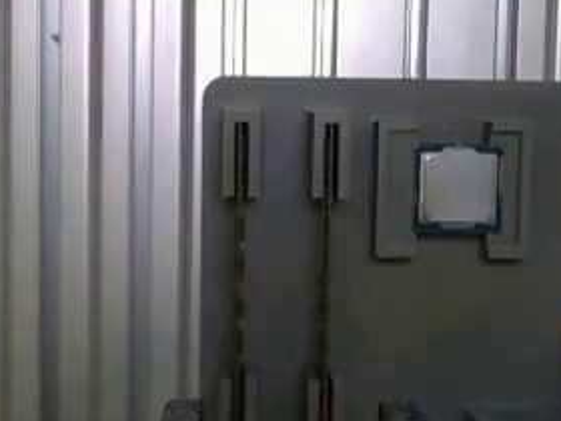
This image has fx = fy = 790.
Input: How far back from the lens is the square silver processor in inches? A rough figure will do. Digits only.
Output: 13
Input: check: width of the square silver processor < 3in?
Output: yes
